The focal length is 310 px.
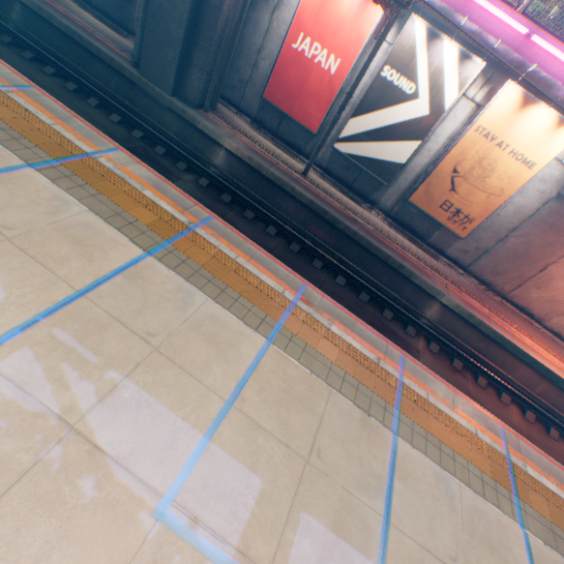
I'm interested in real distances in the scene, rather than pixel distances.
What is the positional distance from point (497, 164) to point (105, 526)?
13686 mm

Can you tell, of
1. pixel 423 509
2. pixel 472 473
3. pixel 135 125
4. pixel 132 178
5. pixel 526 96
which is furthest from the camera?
pixel 135 125

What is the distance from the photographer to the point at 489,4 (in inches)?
390

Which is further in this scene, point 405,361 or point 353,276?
point 353,276

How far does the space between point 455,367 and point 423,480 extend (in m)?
6.34

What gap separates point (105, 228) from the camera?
238 inches

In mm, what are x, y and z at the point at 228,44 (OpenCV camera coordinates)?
(-1880, -8282, 11094)

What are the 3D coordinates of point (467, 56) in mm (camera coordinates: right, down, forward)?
(5656, -6856, 9876)

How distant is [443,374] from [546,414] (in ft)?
13.9

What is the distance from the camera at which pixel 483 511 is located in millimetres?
5745

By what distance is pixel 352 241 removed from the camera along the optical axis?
11.9 meters

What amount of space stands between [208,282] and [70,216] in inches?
113

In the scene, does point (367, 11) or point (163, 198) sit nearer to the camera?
point (163, 198)

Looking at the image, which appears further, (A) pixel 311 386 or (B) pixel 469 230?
(B) pixel 469 230

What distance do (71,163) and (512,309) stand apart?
16396 millimetres

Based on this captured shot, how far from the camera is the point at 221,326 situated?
5.77m

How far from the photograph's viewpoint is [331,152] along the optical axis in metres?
13.3

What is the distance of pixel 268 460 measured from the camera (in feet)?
14.9

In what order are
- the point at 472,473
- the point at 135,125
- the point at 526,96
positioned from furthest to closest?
the point at 135,125 → the point at 526,96 → the point at 472,473

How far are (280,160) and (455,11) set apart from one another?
706cm

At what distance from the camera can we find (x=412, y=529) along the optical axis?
15.9 ft

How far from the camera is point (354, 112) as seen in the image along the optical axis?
38.3 feet

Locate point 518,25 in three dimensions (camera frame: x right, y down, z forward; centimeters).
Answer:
(704, -764, 975)
